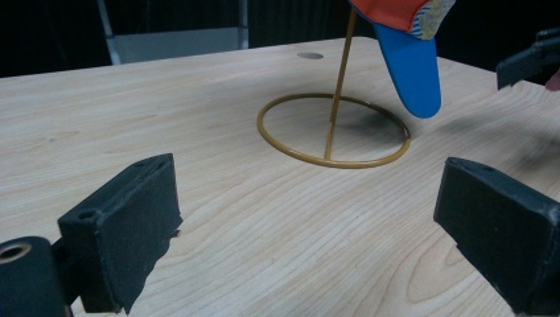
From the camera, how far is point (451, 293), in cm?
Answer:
Roughly 15.4 cm from the viewpoint.
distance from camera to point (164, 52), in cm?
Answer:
Its depth is about 163.1 cm.
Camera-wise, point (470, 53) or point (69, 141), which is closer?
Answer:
Looks like point (69, 141).
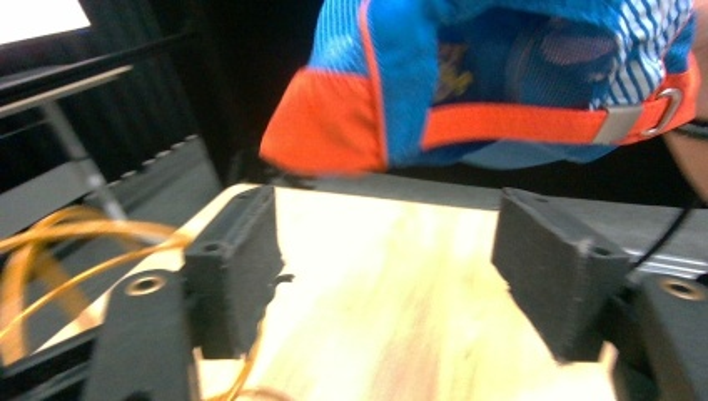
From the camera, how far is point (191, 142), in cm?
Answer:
Roughly 258.4 cm from the viewpoint.
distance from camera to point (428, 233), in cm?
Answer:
Its depth is about 50.9 cm.
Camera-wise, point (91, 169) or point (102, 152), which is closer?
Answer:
Looks like point (91, 169).
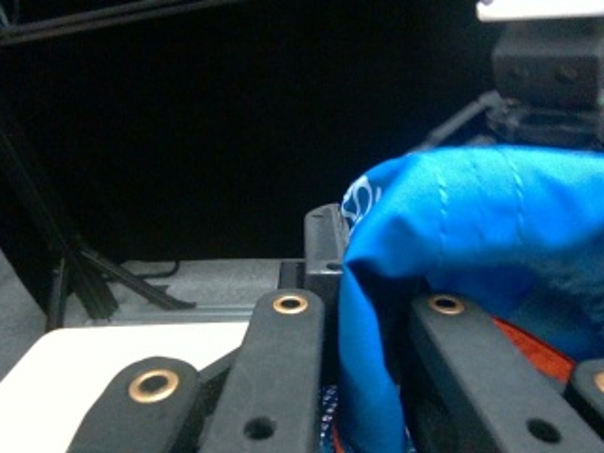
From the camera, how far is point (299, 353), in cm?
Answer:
Roughly 6.2 cm from the viewpoint.
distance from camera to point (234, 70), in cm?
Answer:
Its depth is about 122.6 cm.
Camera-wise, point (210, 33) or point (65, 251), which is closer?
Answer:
Looks like point (210, 33).
